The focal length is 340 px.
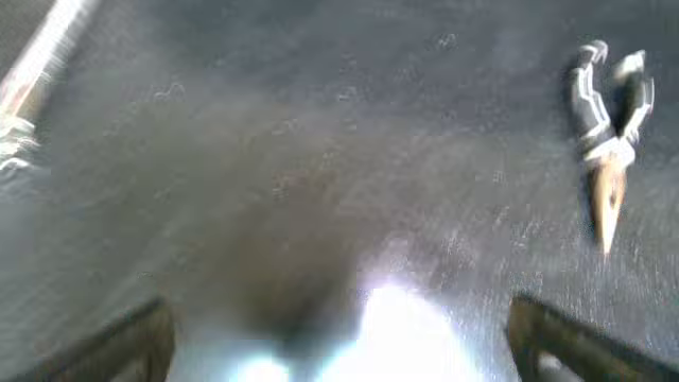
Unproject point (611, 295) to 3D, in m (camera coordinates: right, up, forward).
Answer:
(0.201, -0.074, 0.245)

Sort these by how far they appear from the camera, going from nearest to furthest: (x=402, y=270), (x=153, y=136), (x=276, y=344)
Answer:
(x=276, y=344), (x=402, y=270), (x=153, y=136)

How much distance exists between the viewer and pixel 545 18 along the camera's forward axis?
333 mm

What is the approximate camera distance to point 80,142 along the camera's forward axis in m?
0.254

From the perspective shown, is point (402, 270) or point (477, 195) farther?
point (477, 195)

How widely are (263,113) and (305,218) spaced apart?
9.4 centimetres

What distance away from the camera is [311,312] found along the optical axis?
0.225 metres

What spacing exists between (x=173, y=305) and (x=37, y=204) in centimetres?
12.2

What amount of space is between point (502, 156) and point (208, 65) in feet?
0.837

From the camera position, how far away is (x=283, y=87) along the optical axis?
28.6cm

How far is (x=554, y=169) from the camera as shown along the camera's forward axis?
10.94 inches

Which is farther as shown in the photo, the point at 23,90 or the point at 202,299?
the point at 23,90

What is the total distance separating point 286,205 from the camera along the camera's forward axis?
0.250m

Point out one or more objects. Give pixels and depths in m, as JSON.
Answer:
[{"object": "pliers", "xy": [605, 117], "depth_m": 0.300}]

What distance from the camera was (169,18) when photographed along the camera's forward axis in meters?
0.304

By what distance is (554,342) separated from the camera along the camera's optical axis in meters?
0.077

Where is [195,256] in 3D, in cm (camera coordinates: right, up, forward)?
(-9.2, -4.3, 23.2)

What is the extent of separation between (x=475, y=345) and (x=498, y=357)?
0.016 m
